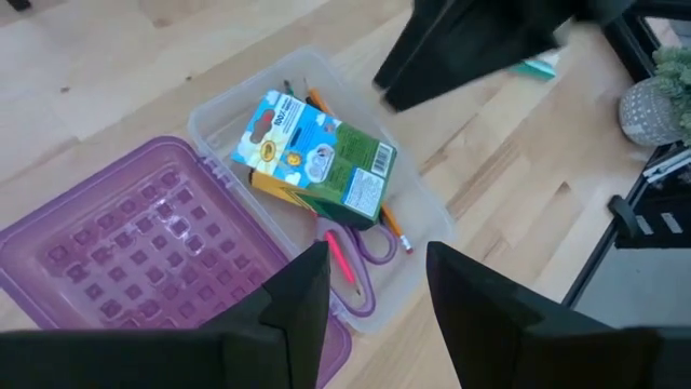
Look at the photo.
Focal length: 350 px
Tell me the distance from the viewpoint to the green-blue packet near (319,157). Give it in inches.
10.4 in

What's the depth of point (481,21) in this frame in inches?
6.1 in

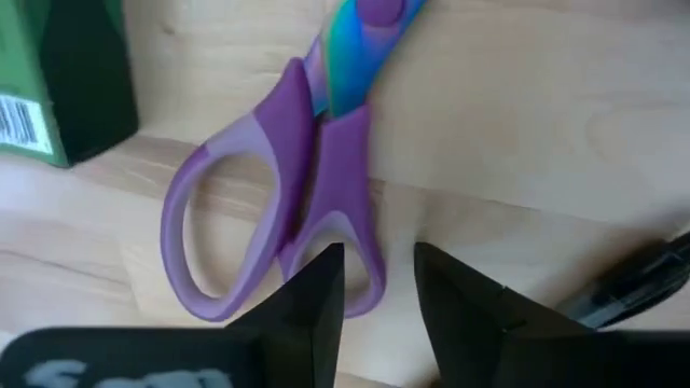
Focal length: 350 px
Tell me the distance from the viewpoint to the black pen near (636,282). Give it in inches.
3.6 in

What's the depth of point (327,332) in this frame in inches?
2.8 in

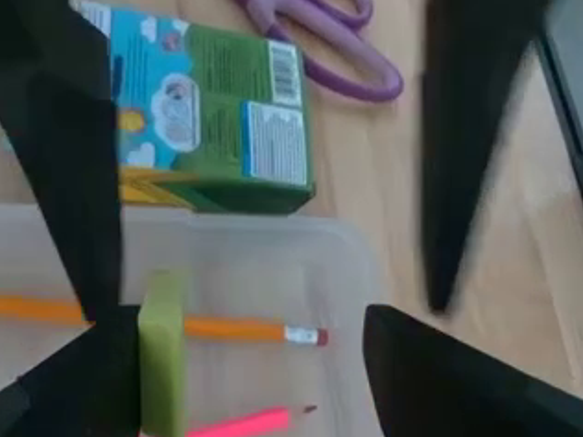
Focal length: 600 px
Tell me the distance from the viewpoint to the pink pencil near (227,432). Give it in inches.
8.1 in

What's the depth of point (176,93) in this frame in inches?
8.9 in

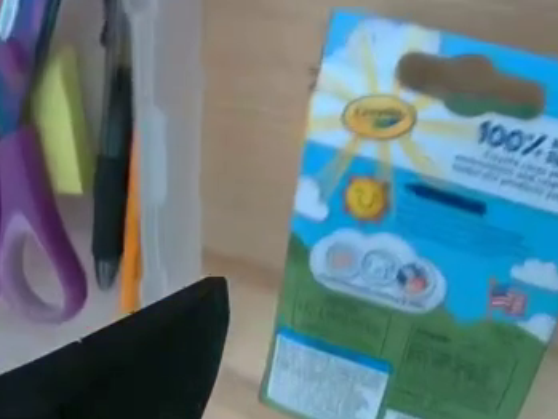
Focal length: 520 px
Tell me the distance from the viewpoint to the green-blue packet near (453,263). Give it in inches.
4.6 in

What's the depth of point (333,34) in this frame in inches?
4.6 in

